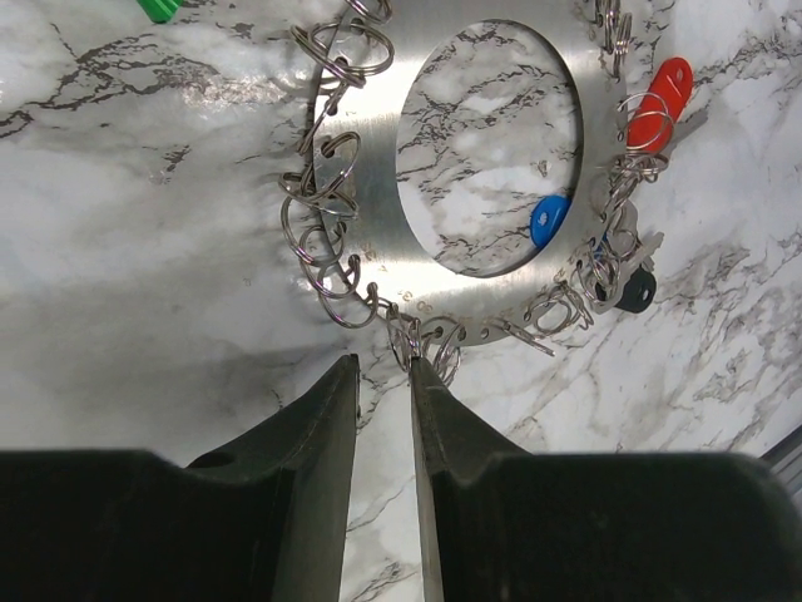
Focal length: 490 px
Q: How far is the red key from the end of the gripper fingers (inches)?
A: About 6.5 inches straight-line.
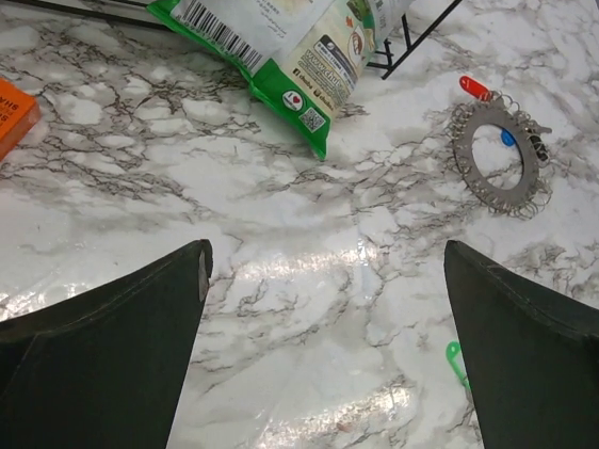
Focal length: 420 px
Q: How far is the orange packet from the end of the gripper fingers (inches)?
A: About 10.1 inches straight-line.
